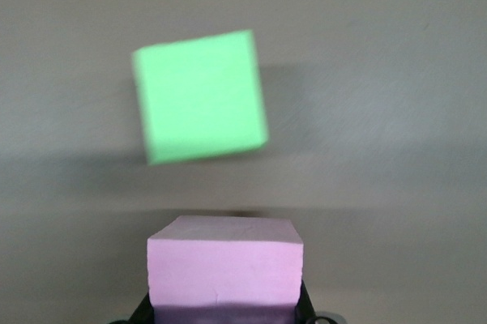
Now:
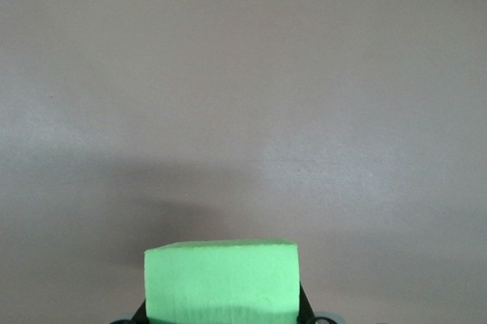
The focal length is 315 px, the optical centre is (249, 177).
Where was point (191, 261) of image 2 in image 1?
moved
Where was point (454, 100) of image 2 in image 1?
out of view
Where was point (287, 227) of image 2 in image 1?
[421, 115]
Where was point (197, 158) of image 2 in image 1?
[272, 31]
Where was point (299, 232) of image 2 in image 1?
[440, 120]
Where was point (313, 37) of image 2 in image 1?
out of view
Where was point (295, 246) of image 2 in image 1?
moved
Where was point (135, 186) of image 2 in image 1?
hidden
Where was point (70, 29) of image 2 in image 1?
out of view
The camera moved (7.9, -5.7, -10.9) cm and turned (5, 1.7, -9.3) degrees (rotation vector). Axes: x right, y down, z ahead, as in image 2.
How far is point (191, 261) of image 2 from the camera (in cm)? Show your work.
Match in image 1: it moved, so can't triangulate
Depth ≈ 11.7 cm
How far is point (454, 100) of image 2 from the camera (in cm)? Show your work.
Match in image 1: out of view, so can't triangulate
Depth ≈ 33.9 cm
